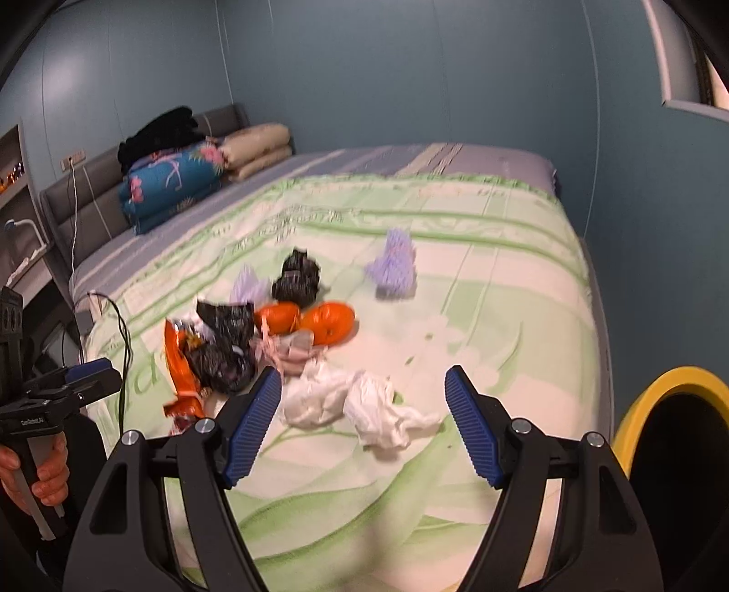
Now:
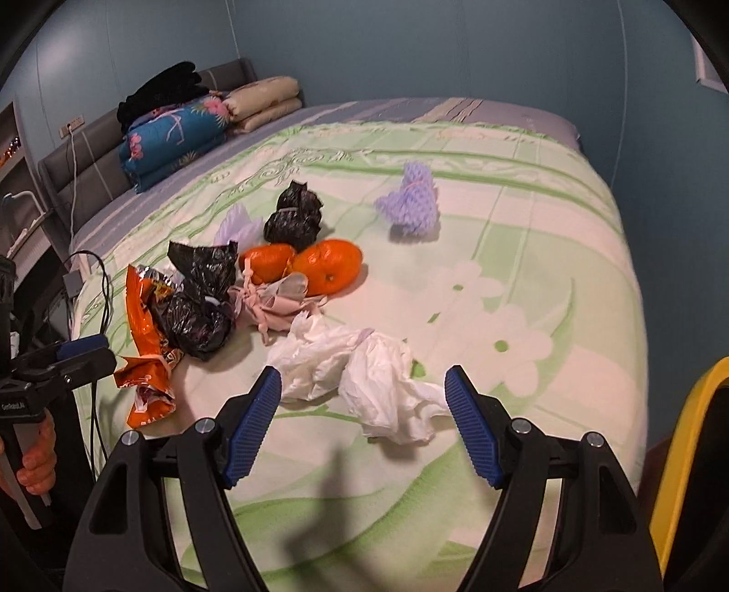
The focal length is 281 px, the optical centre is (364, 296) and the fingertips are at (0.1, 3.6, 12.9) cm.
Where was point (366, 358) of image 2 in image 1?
[360, 390]
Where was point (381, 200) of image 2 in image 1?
[368, 266]
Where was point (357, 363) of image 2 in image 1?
[354, 393]
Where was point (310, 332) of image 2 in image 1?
[319, 374]
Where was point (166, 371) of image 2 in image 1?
[201, 405]
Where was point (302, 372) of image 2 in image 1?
[314, 402]
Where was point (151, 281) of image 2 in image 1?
[184, 333]
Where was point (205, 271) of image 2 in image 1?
[230, 326]
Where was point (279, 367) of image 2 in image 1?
[298, 399]
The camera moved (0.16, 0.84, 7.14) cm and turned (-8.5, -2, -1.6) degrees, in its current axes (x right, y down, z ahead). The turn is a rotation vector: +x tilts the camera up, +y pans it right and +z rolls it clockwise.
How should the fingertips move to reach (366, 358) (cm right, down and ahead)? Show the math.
Match in image 1: (360, 390)
Lens distortion: too large to triangulate
Depth ≈ 14.2 cm
Right of the camera = (x - centre x) × depth / focal length = (366 - 364) × 14.2 / 281 = 0.1 cm
Down from the camera = (y - centre y) × depth / focal length = (358 - 296) × 14.2 / 281 = 3.1 cm
Offset = (right, down, depth) - fingertips = (0.1, 3.1, 14.2) - (0.1, 3.6, 12.9) = (0.0, -0.5, 1.3) cm
Would closing now pinch that exact spot? maybe
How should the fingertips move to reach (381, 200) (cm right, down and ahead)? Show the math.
Match in image 1: (368, 266)
Lens distortion: too large to triangulate
Depth ≈ 28.1 cm
Right of the camera ≈ 1.8 cm
Down from the camera ≈ -10.0 cm
Offset = (right, down, depth) - fingertips = (1.8, -10.0, 28.1) - (0.1, 3.6, 12.9) = (1.7, -13.6, 15.2) cm
Would closing now pinch that exact spot? no
